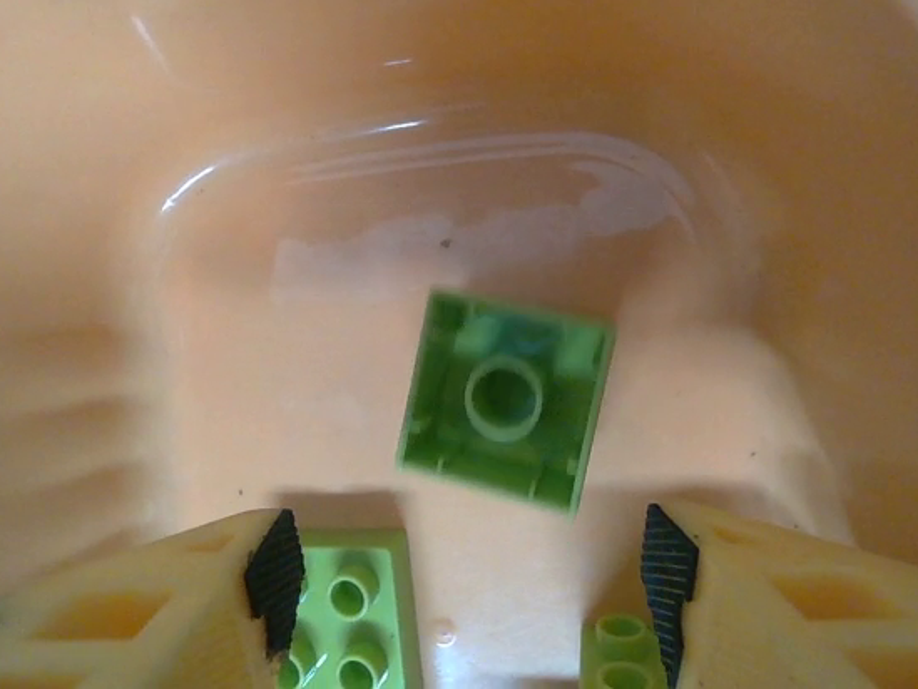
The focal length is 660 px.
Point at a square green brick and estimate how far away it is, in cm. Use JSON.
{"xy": [484, 392], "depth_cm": 12.0}
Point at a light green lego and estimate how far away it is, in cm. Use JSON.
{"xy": [621, 654], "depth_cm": 12.4}
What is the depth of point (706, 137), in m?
0.115
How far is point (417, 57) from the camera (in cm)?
11.5
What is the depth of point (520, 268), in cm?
13.1
